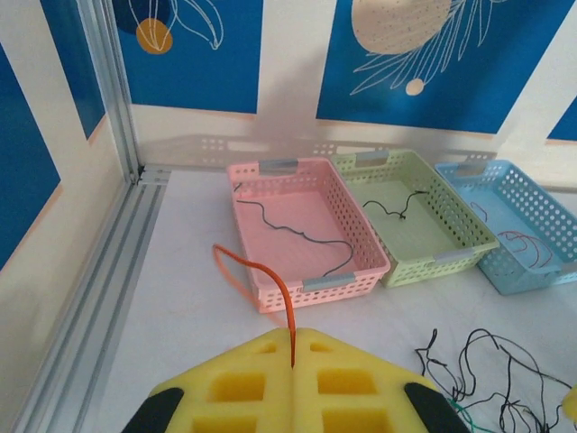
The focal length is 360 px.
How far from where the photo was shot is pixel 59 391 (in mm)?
443

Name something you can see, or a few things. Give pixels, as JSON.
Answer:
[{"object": "orange cable", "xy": [288, 306]}]

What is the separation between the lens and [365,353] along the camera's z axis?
0.254 ft

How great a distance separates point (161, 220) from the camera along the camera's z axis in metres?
0.659

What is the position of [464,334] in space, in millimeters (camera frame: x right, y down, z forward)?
(278, 187, 557)

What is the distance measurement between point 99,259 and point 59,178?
0.504 ft

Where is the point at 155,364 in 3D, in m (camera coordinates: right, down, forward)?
(-0.178, 0.199, 0.470)

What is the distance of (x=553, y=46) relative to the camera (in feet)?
2.182

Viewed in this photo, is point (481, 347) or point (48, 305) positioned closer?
point (48, 305)

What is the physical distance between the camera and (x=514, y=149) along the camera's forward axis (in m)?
0.827

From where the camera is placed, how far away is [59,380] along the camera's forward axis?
1.489 feet

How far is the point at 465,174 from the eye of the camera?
78.6 cm

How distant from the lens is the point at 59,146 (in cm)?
51.1

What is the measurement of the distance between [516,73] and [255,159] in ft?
1.842

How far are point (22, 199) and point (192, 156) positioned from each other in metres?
0.399

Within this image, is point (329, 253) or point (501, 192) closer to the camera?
point (329, 253)

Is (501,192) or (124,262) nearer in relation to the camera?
(124,262)

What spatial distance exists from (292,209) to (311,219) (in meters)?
0.044
